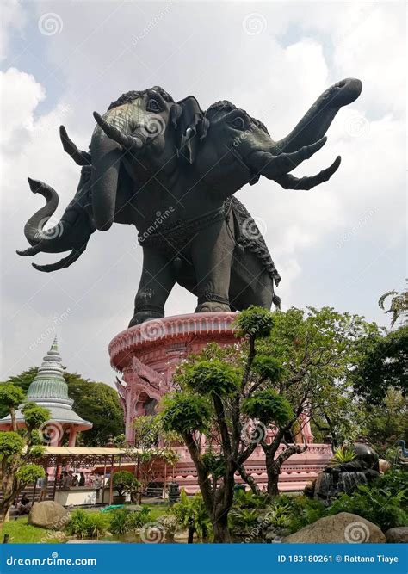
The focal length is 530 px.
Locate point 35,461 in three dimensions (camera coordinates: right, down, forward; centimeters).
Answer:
(-495, 514, 1555)

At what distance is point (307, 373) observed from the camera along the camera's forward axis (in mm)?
12734

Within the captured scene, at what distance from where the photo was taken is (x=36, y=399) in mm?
29359

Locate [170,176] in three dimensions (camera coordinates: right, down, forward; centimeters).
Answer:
(-117, -378, 1814)

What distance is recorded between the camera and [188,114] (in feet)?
58.3

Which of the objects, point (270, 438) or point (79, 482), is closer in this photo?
point (270, 438)

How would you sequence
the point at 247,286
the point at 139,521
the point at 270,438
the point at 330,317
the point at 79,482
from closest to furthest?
1. the point at 139,521
2. the point at 330,317
3. the point at 270,438
4. the point at 247,286
5. the point at 79,482

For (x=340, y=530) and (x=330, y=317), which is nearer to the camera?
(x=340, y=530)

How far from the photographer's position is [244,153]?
16.8 meters

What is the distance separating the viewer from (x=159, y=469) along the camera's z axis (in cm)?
1593

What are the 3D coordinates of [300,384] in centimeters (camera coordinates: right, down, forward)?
(242, 243, 1318)

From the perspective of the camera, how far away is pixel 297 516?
1007cm

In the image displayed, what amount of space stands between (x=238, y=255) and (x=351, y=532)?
44.9 feet

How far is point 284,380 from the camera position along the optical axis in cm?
1192

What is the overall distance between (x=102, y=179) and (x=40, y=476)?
8818mm

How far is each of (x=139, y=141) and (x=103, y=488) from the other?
35.6 ft

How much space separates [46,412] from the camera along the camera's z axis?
1016 centimetres

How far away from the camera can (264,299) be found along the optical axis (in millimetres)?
21469

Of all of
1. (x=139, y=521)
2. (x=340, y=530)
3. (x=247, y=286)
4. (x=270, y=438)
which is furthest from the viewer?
(x=247, y=286)

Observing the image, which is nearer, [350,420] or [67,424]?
[350,420]

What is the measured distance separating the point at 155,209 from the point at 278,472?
10.0 m

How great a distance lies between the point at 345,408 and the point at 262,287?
7761 millimetres

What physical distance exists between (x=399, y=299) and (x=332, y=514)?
13444 millimetres
